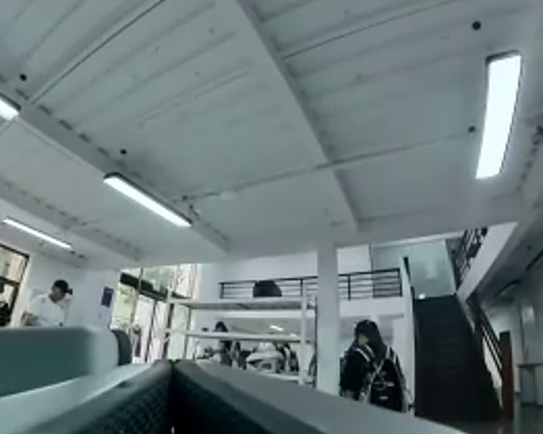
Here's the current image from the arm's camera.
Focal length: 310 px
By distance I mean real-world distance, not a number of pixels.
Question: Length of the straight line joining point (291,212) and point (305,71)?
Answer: Around 6.8 ft, point to point.

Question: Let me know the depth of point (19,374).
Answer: 0.3 ft from the camera.

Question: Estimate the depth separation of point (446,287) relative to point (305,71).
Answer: Approximately 19.5 ft.

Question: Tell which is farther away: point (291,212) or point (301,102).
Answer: That's point (291,212).

